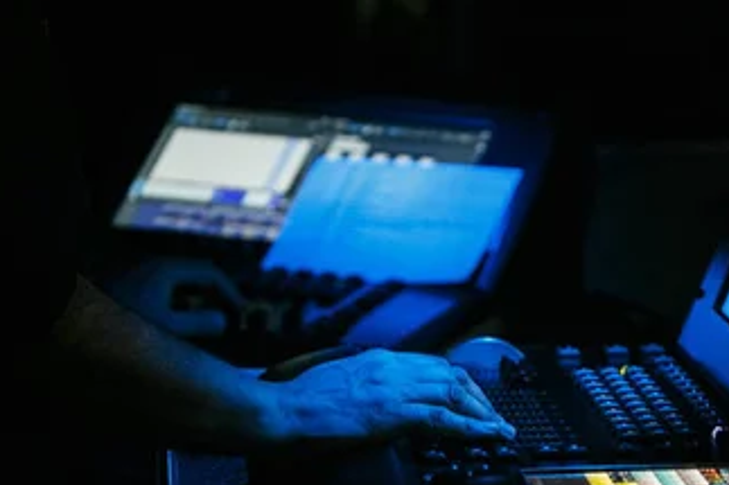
### Compute the depth of the monitor screen at (267, 168) in camera coordinates.
Options: 1.50m | 5.36m | 3.51m | 2.29m
2.29m

